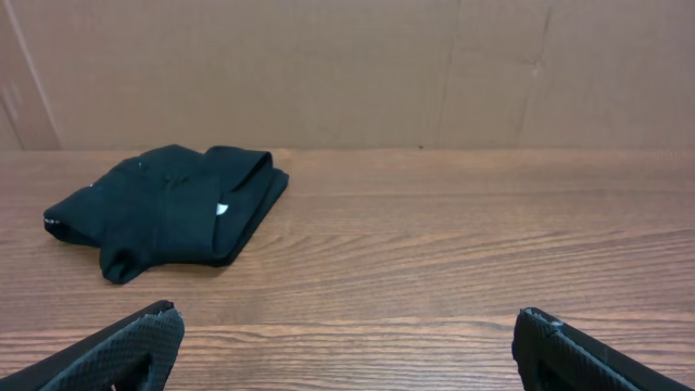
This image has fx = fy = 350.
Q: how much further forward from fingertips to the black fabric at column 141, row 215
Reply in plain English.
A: The gripper's remaining advance to be level with the black fabric at column 141, row 215 is 24.1 centimetres.
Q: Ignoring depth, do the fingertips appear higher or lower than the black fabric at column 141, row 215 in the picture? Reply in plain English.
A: In the picture, the fingertips appear lower than the black fabric at column 141, row 215.
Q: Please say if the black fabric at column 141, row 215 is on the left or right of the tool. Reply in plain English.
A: To bring the tool in line with the black fabric at column 141, row 215, nudge it left.
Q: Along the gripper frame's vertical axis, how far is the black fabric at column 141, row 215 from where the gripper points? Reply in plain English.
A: For the arm to point straight at the black fabric at column 141, row 215, its up/down shift in gripper coordinates is 10.3 centimetres down.
